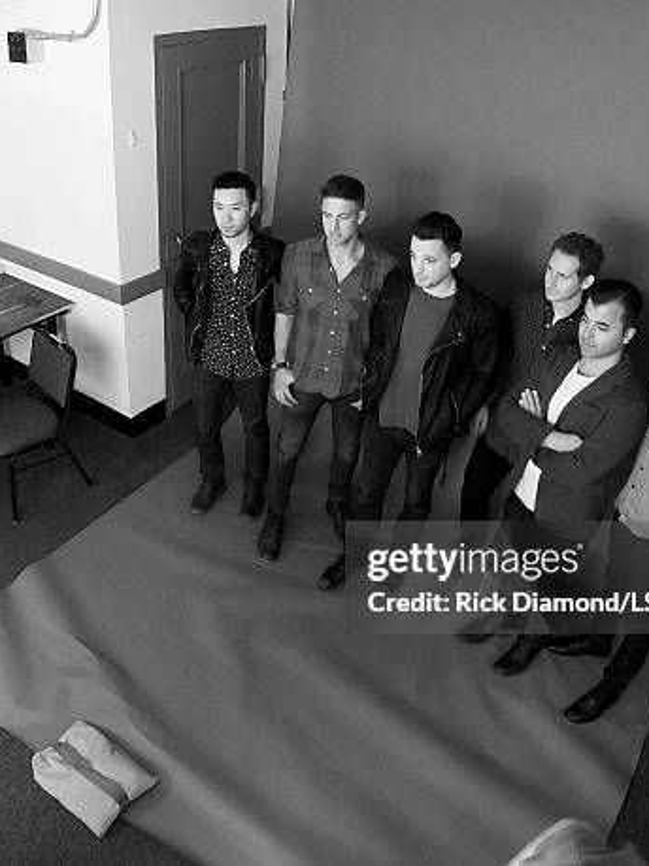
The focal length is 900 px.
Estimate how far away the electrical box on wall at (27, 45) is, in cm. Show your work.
Edge pixels: (6, 47), (43, 47)
True size ≈ 16.0 cm
Apparent size = 43 - 6 = 37 px
Distance from the camera = focal length * true size / apparent size = 900 * 16.0 / 37 = 389.2 cm
